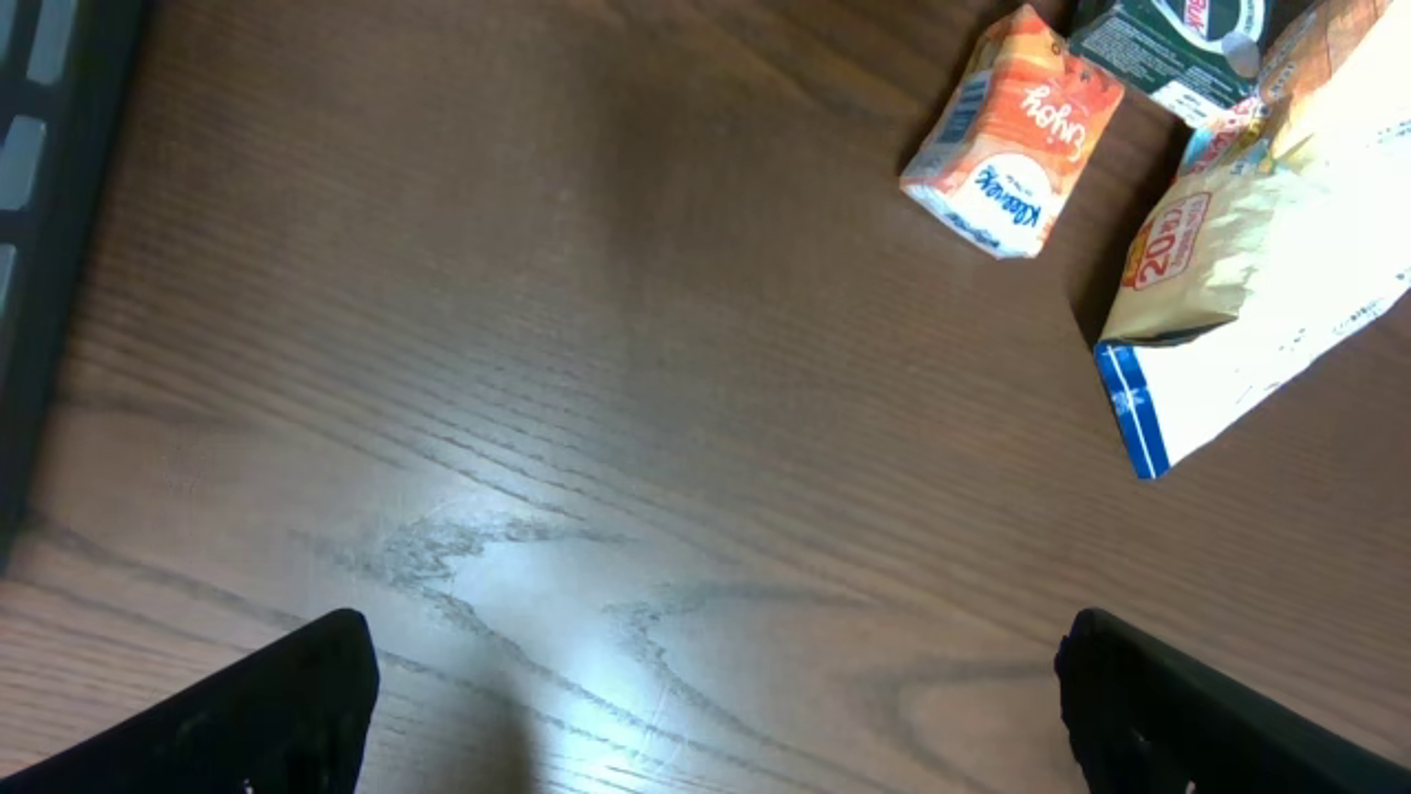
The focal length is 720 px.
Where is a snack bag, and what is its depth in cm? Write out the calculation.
Location: (993, 175)
Endpoints: (952, 97), (1080, 170)
Span in the image = sqrt((1080 - 952)^2 + (170 - 97)^2) = 147 px
Real span: about 5.3 cm
Depth = focal length * real span / span in the image = 720 * 5.3 / 147 = 26.0 cm
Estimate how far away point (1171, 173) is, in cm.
29.5
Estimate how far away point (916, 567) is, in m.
0.304
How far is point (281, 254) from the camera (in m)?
0.249
